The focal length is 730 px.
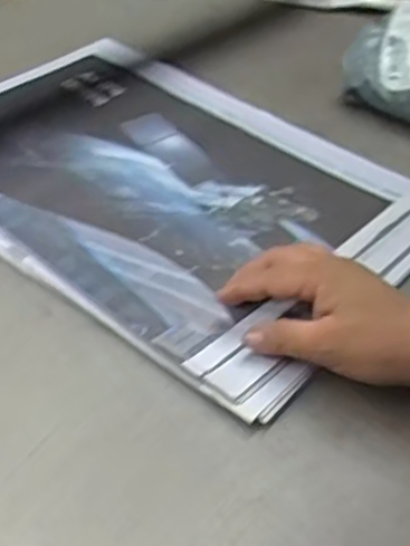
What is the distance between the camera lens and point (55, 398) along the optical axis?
1.483 ft

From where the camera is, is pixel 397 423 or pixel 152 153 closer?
pixel 397 423

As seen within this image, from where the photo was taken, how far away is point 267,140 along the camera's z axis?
65.8 cm

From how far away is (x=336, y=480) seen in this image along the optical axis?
419 mm

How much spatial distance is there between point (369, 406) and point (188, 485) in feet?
0.395

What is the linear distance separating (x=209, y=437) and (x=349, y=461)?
8.1 cm

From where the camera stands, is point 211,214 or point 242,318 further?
point 211,214

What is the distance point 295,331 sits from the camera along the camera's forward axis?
440mm

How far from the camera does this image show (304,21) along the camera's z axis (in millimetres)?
826

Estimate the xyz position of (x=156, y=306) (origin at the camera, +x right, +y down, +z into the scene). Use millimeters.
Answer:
(-33, 23, 494)

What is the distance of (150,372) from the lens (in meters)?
0.466

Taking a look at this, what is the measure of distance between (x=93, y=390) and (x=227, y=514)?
0.378 feet

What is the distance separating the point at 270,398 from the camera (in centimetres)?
44.7

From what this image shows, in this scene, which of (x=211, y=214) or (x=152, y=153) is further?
(x=152, y=153)

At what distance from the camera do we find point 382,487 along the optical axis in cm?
41.6

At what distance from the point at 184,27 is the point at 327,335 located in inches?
22.76

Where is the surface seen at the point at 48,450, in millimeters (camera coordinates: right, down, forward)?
(-93, 106, 428)

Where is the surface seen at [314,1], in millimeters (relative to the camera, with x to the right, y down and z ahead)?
(128, -320, 889)

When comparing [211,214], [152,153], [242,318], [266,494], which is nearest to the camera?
[266,494]

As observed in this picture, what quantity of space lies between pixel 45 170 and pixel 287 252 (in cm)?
24.8

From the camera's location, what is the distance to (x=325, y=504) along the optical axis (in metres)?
0.405

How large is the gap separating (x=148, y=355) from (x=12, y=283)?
0.399 feet

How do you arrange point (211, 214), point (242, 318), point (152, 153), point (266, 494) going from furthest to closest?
point (152, 153)
point (211, 214)
point (242, 318)
point (266, 494)
